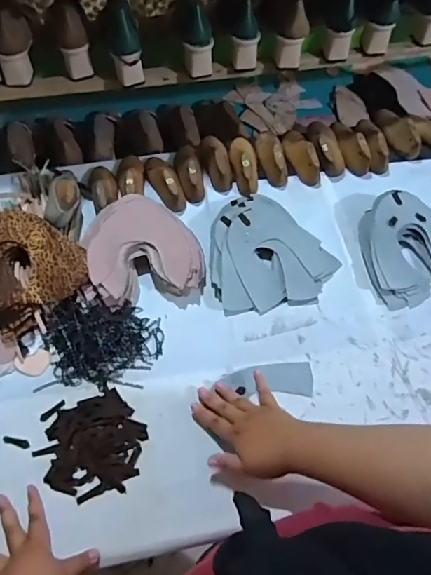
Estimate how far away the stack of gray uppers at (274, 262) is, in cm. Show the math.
Edges: (208, 264), (341, 264)
True size ≈ 22.9 cm
Size in the image = 341 - 208 = 133 px
Focal length ≈ 480 px
Depth = focal length · true size / size in the image = 480 · 22.9 / 133 = 82.6 cm
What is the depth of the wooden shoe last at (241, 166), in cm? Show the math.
Edges: (237, 137), (253, 194)
True size ≈ 11.5 cm
Size in the image = √((253 - 237)² + (194 - 137)²) = 59 px
Depth = focal length · true size / size in the image = 480 · 11.5 / 59 = 93.6 cm
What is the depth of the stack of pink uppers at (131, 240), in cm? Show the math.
Edges: (81, 245), (200, 245)
True size ≈ 20.2 cm
Size in the image = 200 - 81 = 119 px
Depth = focal length · true size / size in the image = 480 · 20.2 / 119 = 81.5 cm
